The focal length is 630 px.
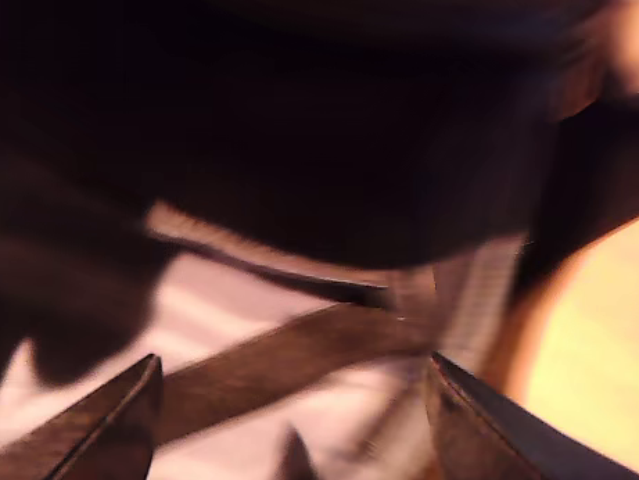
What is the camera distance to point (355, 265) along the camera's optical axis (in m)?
0.229

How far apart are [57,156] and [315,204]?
0.330 feet

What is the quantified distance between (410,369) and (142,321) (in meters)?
0.098

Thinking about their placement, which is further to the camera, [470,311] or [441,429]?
[470,311]

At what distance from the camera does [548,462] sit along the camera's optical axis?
8.9cm

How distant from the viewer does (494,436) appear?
0.324 ft

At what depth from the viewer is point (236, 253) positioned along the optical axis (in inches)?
9.07

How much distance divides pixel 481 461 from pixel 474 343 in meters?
0.122

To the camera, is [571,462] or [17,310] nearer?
[571,462]

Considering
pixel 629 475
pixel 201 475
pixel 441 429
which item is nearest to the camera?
pixel 629 475

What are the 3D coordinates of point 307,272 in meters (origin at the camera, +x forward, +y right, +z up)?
(0.227, -0.005, -0.012)

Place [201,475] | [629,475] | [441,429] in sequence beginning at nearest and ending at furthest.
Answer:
1. [629,475]
2. [441,429]
3. [201,475]

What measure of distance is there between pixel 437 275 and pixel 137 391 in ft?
0.461

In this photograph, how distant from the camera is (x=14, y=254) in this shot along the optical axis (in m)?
0.230

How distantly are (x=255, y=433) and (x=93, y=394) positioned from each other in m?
0.109

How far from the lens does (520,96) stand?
25.6 centimetres

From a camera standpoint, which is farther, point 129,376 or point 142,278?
point 142,278

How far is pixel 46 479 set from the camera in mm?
80

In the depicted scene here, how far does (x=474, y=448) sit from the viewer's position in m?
0.106

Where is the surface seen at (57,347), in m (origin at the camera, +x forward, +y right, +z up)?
(0.224, -0.096, -0.039)

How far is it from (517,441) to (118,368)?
0.163 meters

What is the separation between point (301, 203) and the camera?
0.236 metres

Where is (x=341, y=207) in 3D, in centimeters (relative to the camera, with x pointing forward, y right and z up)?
(23.6, 0.8, 1.2)
